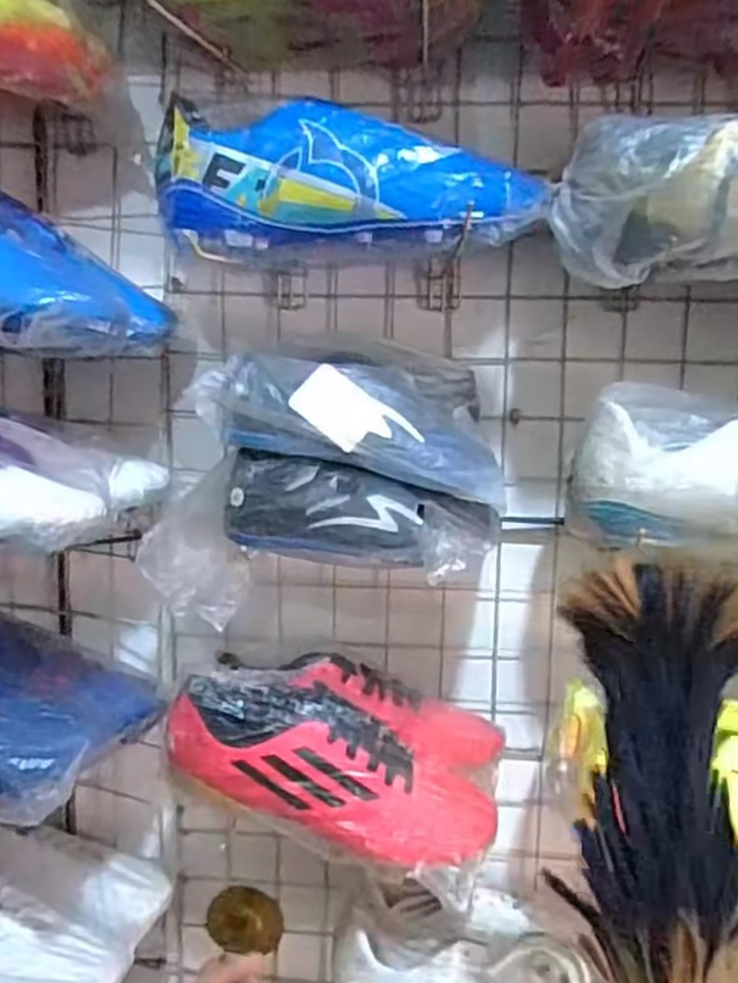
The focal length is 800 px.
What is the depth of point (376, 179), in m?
0.513
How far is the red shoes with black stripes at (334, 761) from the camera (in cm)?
62.3
